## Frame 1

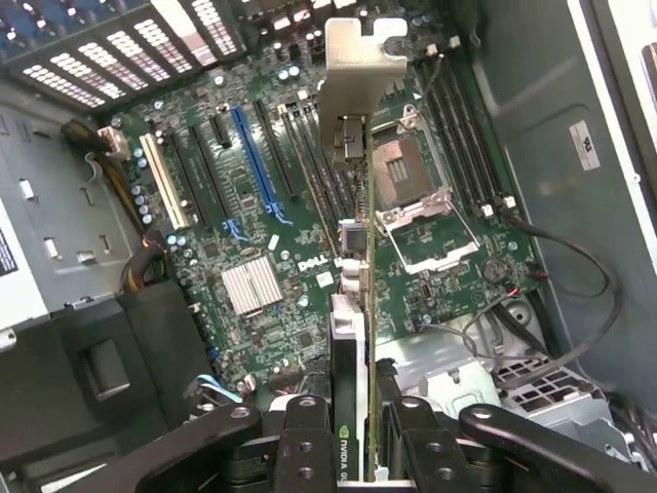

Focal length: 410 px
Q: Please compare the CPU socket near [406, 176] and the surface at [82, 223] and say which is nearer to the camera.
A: the surface at [82, 223]
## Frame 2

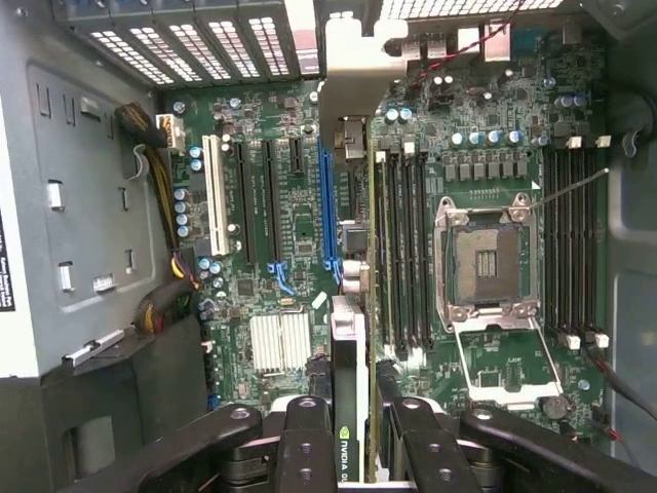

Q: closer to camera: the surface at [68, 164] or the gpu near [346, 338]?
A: the gpu near [346, 338]
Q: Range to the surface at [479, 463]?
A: 9.4 centimeters
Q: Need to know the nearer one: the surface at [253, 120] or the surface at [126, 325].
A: the surface at [126, 325]
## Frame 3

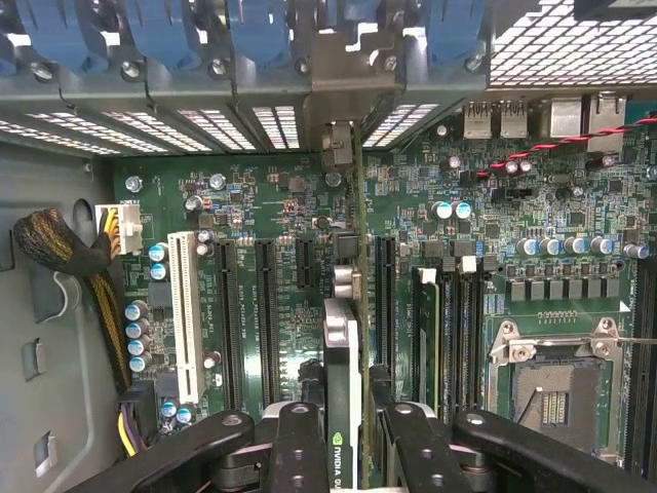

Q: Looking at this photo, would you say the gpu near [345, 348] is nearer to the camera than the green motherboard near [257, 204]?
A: yes
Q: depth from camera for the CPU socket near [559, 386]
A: 22.2 centimeters
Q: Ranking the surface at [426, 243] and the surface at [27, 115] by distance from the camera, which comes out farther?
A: the surface at [426, 243]
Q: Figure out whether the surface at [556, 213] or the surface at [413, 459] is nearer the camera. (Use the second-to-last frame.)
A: the surface at [413, 459]
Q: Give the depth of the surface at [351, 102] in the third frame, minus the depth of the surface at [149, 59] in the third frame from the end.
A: -20.1 centimeters
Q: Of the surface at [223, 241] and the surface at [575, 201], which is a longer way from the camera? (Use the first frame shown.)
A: the surface at [223, 241]
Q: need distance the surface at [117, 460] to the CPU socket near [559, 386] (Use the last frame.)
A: 24.1 centimeters
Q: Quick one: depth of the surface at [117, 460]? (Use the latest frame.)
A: 20.8 centimeters
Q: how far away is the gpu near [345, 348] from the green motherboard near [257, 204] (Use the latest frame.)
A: 10.0 centimeters
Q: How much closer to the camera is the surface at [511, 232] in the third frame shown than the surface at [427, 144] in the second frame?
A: 6.7 centimeters
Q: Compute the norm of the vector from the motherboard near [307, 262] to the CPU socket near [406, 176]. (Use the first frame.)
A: 11.7 centimeters
